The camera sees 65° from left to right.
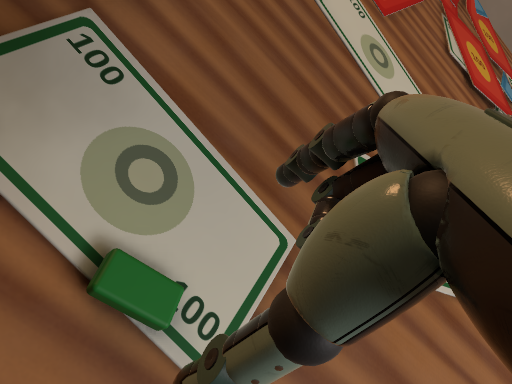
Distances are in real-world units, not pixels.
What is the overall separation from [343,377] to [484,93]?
71.6 centimetres

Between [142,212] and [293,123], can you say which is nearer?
[142,212]

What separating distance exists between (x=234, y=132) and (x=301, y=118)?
0.092 m

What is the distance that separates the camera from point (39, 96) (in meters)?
0.224

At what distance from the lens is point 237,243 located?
0.889ft

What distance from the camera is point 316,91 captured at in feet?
1.374

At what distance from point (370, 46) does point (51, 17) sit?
420 millimetres

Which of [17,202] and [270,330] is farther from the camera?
[17,202]

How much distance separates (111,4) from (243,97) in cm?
12.0

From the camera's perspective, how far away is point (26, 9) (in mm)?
244

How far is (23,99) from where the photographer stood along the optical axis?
218mm

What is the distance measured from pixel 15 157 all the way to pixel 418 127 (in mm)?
195

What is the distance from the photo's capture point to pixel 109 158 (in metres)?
0.236

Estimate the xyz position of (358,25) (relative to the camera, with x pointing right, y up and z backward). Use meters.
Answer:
(0.140, 0.228, -0.551)

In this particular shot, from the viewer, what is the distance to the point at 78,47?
253 millimetres

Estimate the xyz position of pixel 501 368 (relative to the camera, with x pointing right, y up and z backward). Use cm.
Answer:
(26.5, -19.1, -43.4)

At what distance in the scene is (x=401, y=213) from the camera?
74 mm

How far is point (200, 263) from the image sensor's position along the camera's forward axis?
0.247 meters

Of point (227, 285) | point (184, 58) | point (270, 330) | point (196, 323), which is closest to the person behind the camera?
point (270, 330)

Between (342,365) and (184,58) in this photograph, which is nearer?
(342,365)

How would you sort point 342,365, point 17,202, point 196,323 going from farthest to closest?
1. point 342,365
2. point 196,323
3. point 17,202

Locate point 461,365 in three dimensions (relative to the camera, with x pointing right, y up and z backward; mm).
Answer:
(198, -168, -388)

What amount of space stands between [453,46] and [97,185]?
0.810m
